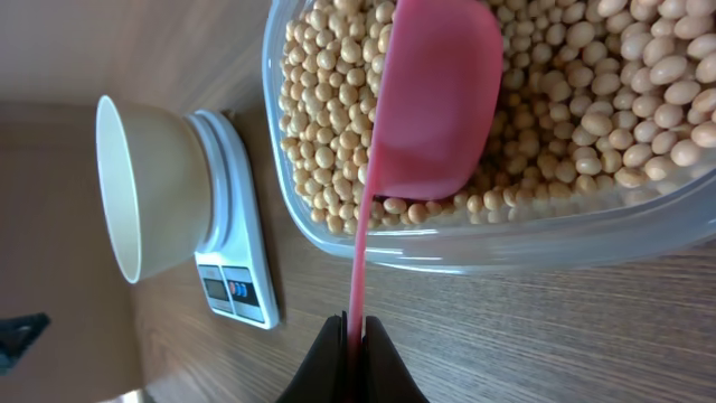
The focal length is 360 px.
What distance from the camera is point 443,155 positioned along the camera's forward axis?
0.104m

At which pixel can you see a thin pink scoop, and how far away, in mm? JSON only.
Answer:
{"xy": [431, 101], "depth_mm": 99}

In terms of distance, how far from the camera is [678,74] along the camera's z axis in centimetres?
8.5

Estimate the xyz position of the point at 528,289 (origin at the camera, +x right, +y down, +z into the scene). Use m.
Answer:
(0.077, 0.039, 0.160)

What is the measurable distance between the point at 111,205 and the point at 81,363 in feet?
2.675

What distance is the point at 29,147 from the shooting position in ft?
2.883

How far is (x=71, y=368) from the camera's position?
2.992 feet

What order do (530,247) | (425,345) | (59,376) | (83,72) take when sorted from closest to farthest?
(530,247) → (425,345) → (83,72) → (59,376)

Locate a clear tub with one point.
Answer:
(502,242)

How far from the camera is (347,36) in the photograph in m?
0.135

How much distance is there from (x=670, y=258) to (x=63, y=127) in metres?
1.190

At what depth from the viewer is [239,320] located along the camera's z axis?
1.234 feet

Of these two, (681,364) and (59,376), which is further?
(59,376)

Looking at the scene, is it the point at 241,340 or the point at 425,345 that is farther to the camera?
the point at 241,340

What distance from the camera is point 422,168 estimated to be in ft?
0.345

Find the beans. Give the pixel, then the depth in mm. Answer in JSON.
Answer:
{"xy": [324, 146], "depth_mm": 145}

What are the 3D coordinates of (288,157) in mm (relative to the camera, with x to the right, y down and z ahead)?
(-29, -19, 158)

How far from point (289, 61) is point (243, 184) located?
0.190m

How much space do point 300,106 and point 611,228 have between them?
115mm

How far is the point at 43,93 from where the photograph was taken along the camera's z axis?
85.0 centimetres
